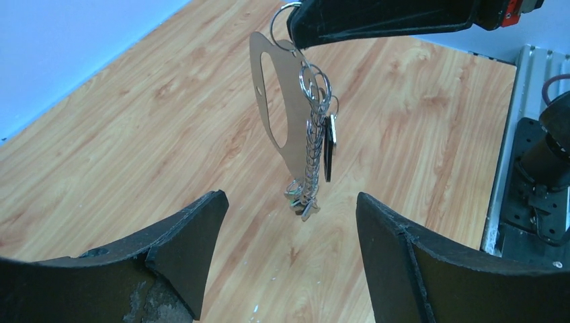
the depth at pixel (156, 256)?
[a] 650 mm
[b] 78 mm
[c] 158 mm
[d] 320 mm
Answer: [b] 78 mm
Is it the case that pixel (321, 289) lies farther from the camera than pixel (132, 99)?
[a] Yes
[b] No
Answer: [b] No
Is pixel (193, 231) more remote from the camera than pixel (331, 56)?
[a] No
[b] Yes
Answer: [a] No
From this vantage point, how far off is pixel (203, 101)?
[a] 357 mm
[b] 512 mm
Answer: [b] 512 mm
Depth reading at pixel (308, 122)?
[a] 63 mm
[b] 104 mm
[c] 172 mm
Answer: [c] 172 mm
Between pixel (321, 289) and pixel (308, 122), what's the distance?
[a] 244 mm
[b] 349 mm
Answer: [a] 244 mm
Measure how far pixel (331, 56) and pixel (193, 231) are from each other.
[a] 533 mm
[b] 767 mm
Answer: [a] 533 mm
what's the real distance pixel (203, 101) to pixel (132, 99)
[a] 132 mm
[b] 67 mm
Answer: [a] 132 mm
